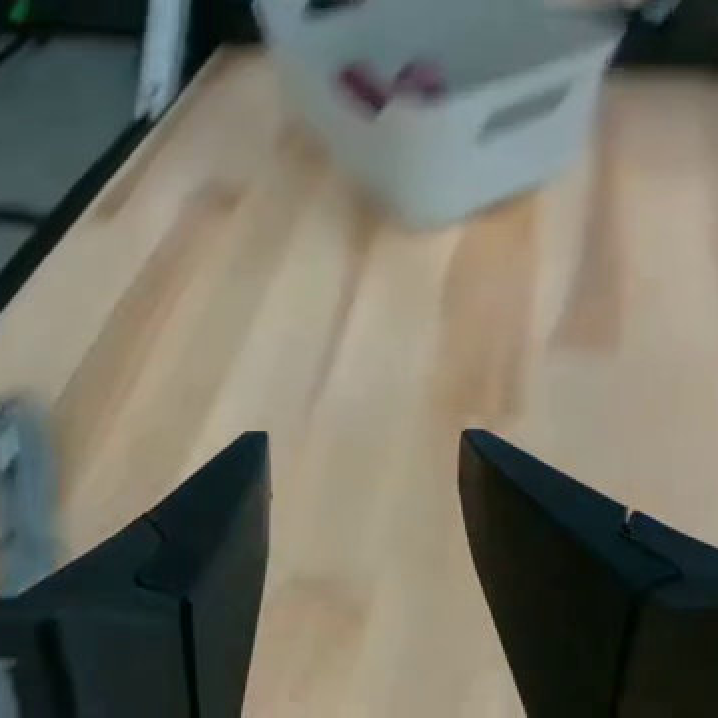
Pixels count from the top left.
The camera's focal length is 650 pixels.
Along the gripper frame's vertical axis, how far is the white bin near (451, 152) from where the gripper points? Up by 0.036 meters.
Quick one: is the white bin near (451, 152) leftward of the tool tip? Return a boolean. False
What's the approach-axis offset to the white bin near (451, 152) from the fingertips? 0.249 meters.
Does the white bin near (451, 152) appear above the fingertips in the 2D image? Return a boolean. True.
